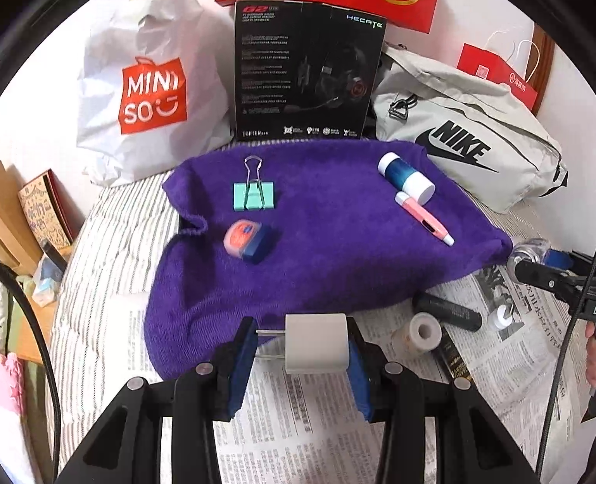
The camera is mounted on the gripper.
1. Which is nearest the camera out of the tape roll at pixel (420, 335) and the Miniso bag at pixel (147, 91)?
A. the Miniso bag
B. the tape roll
B
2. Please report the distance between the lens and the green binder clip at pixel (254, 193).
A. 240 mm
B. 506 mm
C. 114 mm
A
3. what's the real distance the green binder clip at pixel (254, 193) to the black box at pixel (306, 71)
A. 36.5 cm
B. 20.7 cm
B
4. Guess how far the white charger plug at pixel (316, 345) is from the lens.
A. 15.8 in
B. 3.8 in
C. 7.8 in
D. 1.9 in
B
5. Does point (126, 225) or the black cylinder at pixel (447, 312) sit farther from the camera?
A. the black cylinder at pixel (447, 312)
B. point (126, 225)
B
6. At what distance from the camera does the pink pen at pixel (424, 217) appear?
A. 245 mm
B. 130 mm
A
